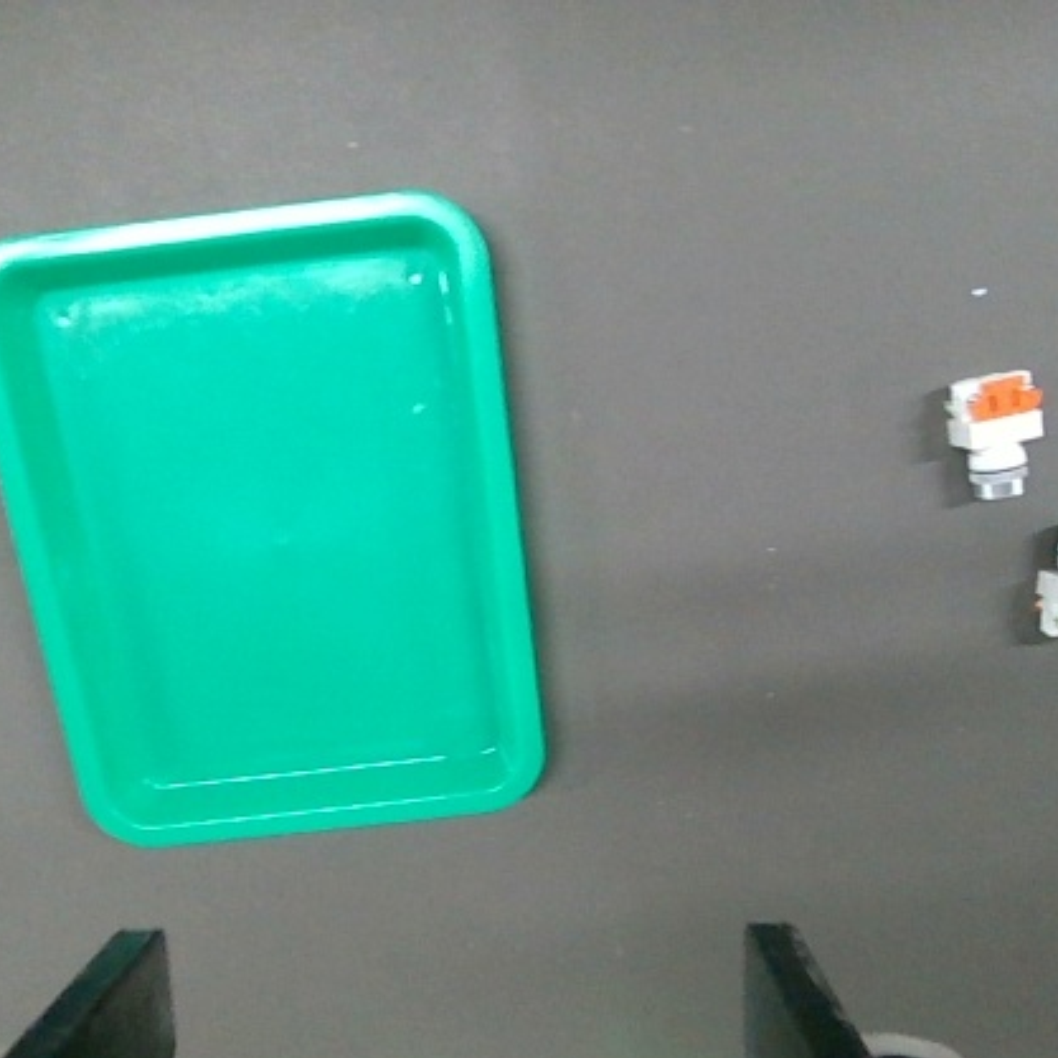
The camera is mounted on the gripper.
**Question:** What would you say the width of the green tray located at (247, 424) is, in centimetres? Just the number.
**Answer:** 26.4

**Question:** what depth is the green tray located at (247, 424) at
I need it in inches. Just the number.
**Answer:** 20.7

